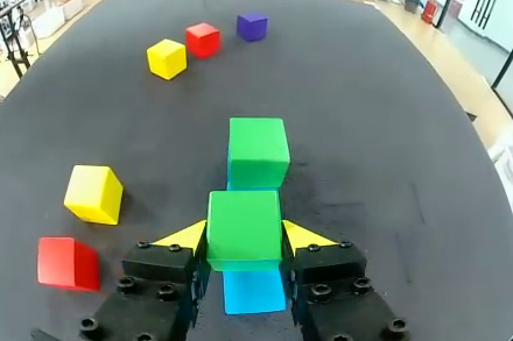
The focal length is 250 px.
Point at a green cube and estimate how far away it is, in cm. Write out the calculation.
Pixel: (244, 229)
Opposite edges: (206, 231), (280, 231)
Span in the image = 280 - 206 = 74 px
True span ≈ 2.8 cm
Depth = focal length * true span / span in the image = 250 * 2.8 / 74 = 9.5 cm
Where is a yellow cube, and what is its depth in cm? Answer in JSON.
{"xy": [167, 56], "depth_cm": 22.9}
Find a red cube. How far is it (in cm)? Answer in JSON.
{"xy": [203, 37], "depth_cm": 26.1}
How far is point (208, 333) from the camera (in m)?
0.105
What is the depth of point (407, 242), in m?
0.147
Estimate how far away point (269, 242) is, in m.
0.086
